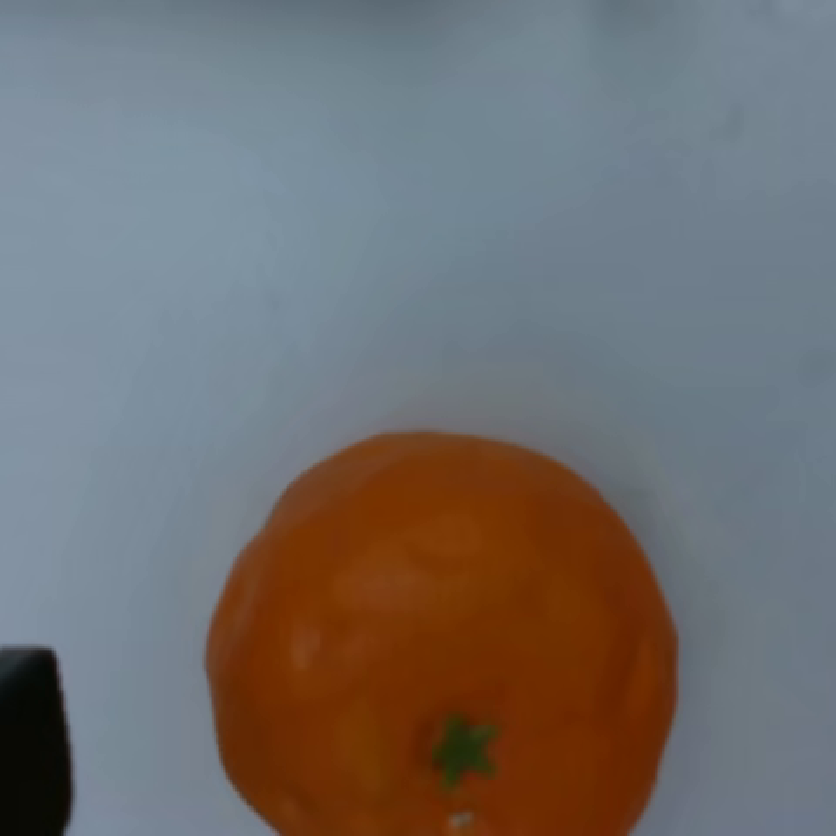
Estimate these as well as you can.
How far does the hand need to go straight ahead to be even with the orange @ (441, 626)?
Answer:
around 1.6 cm
